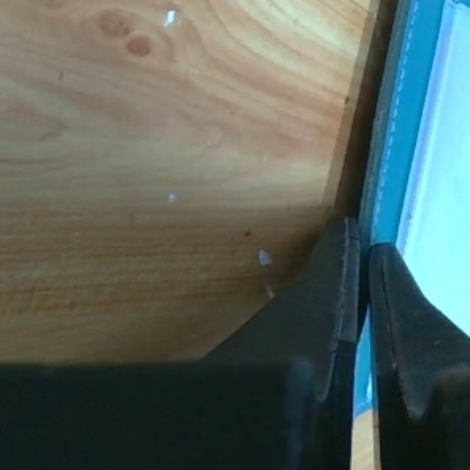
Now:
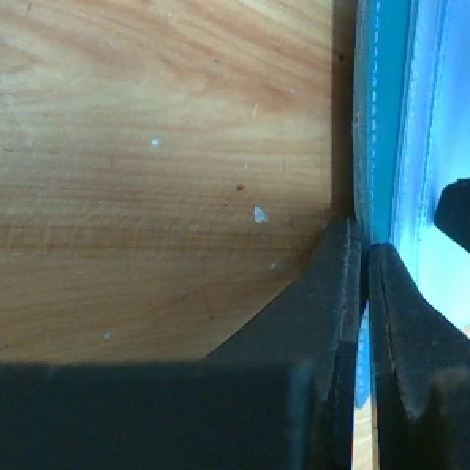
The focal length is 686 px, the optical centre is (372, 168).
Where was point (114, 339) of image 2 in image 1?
hidden
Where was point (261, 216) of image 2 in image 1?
[266, 258]
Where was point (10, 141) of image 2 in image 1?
[38, 207]
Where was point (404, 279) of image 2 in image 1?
on the gripper
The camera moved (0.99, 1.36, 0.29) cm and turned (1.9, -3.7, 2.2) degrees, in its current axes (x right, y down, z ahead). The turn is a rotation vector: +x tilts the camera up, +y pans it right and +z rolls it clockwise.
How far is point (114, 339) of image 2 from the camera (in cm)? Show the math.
Same point in image 1: hidden, so can't triangulate
Depth by eye ~ 11.0 cm
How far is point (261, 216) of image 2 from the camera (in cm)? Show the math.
Same point in image 1: (266, 258)
Lens distortion: small
Corrected for the turn = (266, 258) rotated by (-1.9, 3.7, -2.2) degrees = (314, 284)
Parallax in y = 284 - 216 = 68 px
Pixels from centre = 284 - 168 = 116 px
Depth = (focal length * move down - pixels from centre * move ahead) / parallax = (686 * 1.36 - 116 * 0.29) / 68 = (932.96 - 33.64) / 68 = 899.32 / 68 = 13.2 cm
